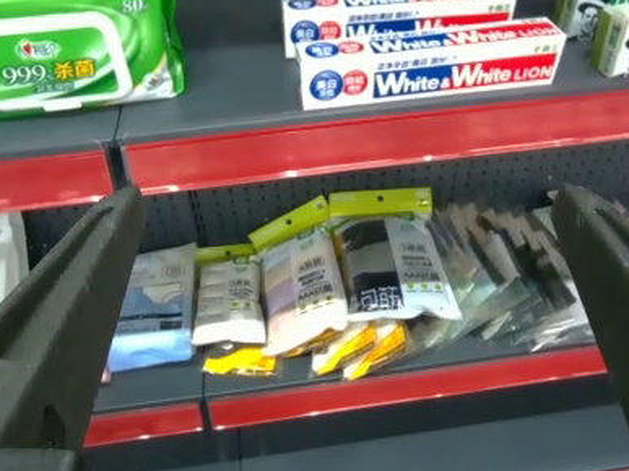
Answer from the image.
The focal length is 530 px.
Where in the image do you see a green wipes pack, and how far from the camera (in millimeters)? (30, 36), 381 mm
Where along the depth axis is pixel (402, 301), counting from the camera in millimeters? The camera is 673 mm from pixel (402, 301).
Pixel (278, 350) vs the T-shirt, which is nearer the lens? I can't see the T-shirt here.
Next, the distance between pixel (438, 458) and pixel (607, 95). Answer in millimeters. It comes to 757 mm.
